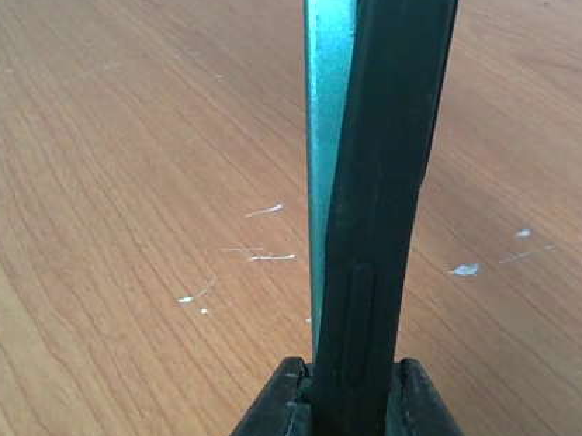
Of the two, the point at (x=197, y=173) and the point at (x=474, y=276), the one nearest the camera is the point at (x=474, y=276).
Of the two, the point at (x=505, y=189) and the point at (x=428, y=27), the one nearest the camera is the point at (x=428, y=27).
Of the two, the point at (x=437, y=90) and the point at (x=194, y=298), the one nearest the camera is the point at (x=437, y=90).
